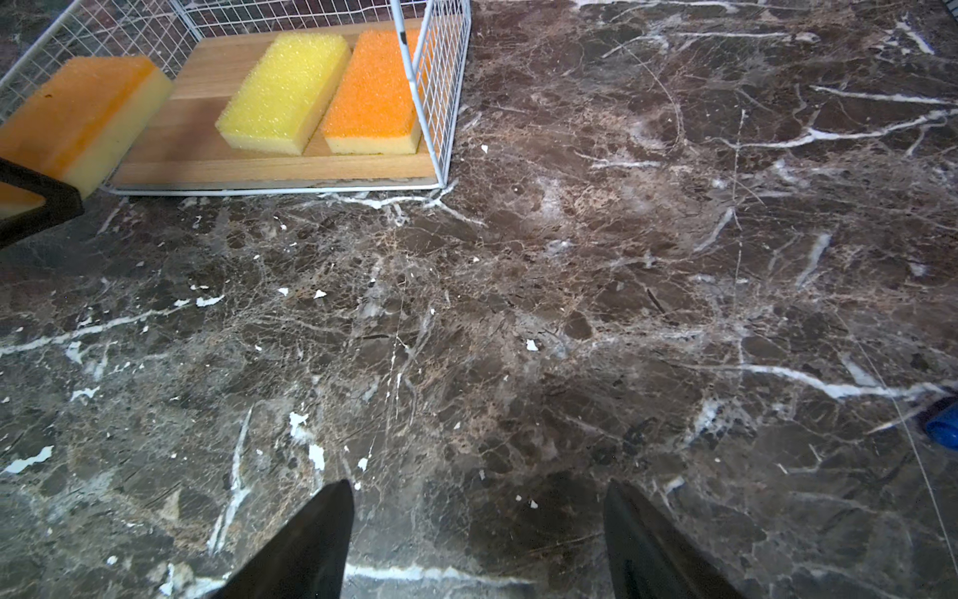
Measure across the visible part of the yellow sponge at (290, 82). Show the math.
Physical size ~ 12.0 cm
Edge pixels: (252, 150), (318, 33)
Apparent size = sqrt((318 - 252)**2 + (150 - 33)**2) = 134 px
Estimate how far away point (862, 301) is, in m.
0.191
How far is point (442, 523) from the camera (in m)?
0.174
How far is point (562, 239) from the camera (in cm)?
22.9
